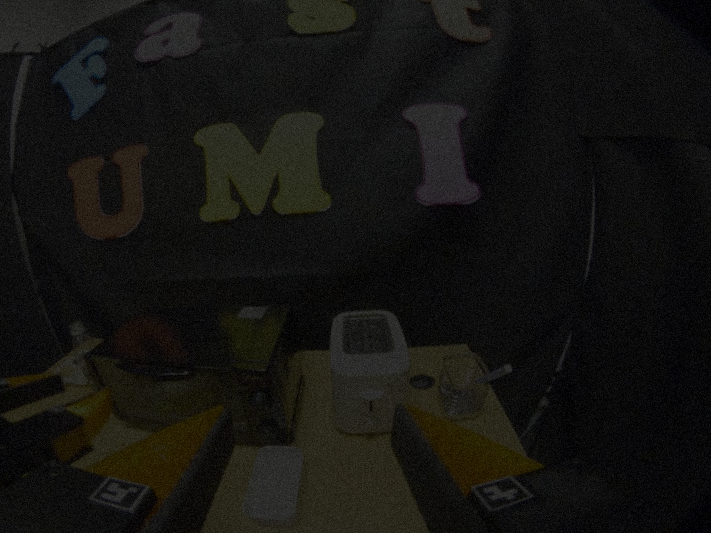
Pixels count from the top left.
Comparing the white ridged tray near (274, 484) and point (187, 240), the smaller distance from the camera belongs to the white ridged tray near (274, 484).
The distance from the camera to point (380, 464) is 42.7 centimeters.
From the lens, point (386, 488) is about 37.3 centimeters away.
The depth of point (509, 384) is 95.0 centimeters.
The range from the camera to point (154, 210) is 80.0 centimeters.
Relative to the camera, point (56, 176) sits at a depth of 72.4 centimeters.
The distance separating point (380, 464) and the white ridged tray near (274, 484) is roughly 16.9 centimeters.
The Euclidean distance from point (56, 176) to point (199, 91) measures 61.2 centimeters.
